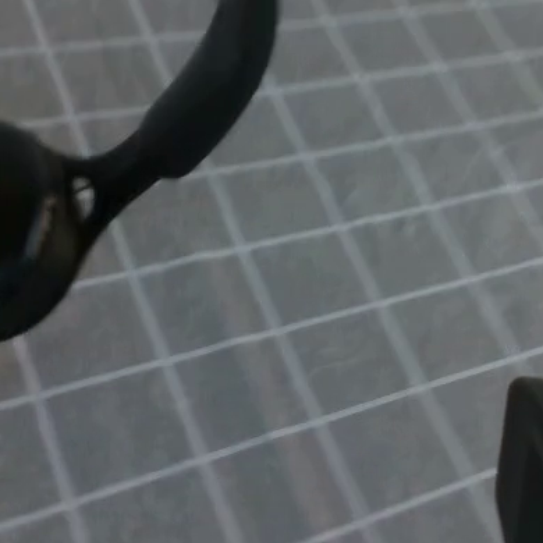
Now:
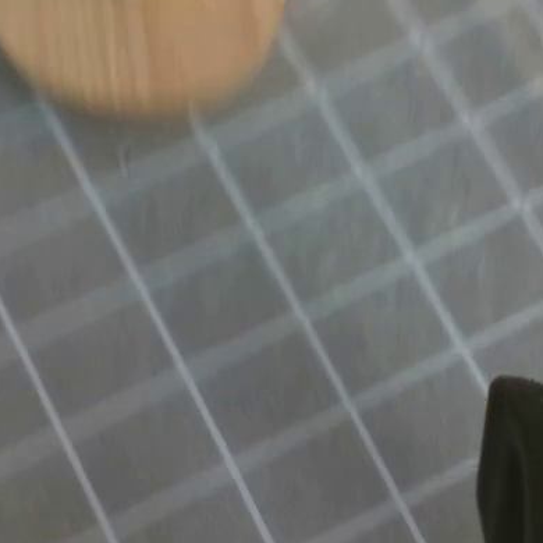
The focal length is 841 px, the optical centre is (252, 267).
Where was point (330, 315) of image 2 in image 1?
out of view
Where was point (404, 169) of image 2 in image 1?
[119, 494]
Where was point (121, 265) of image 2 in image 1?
out of view
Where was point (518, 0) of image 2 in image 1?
[271, 329]
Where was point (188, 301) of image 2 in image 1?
out of view
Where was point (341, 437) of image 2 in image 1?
out of view
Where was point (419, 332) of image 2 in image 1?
out of view
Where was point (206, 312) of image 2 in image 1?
out of view
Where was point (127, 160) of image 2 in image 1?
out of view
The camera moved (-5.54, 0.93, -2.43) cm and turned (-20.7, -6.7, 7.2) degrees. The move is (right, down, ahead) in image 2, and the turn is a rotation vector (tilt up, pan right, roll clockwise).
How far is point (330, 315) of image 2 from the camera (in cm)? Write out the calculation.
Match in image 1: out of view, so can't triangulate
Depth ~ 27.0 cm
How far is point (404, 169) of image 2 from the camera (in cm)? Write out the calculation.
Match in image 1: (119, 494)
Lens distortion: small
Corrected for the turn = (119, 494) rotated by (20.7, 6.7, -7.2) degrees = (231, 192)
Shift in x = 231 - 404 = -173 px
Pixels from centre = 231 - 252 = -21 px
Depth = (focal length * move right - pixels from centre * move ahead) / shift = (841 * (-5.54) - (-21) * (-2.43)) / (-173) = (-4659.14 - 51.03) / (-173) = -4710.17 / (-173) = 27.2 cm
